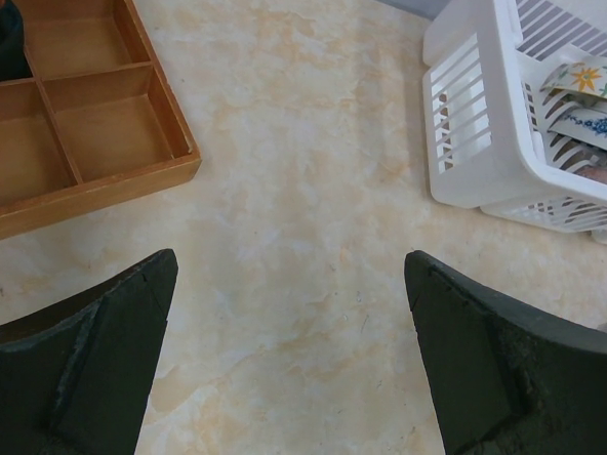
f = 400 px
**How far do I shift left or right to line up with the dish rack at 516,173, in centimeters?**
I'd say 19.2 cm right.

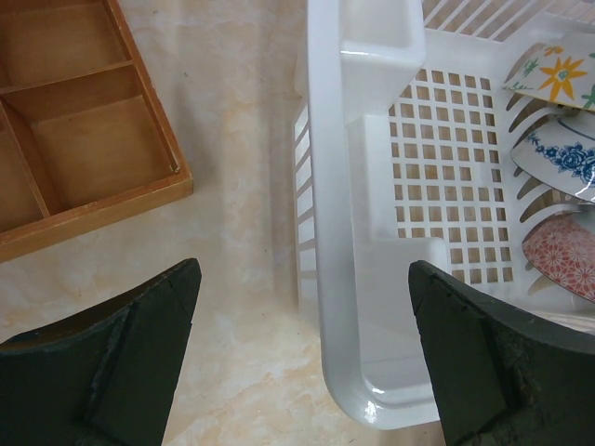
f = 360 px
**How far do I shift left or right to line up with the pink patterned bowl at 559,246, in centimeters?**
I'd say 21.8 cm right.

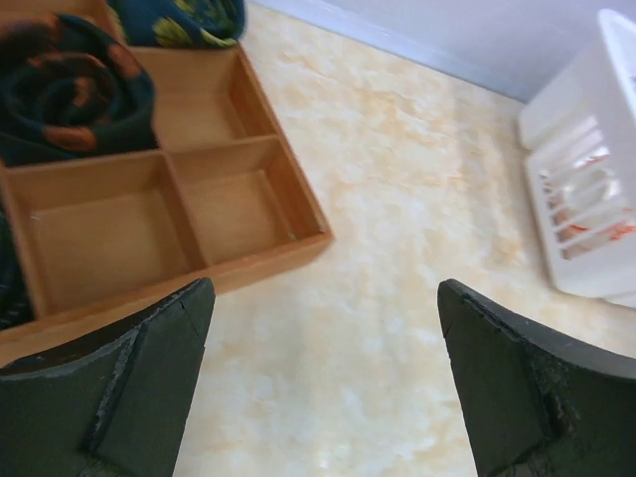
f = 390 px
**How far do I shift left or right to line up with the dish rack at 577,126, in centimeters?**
I'd say 26.3 cm right.

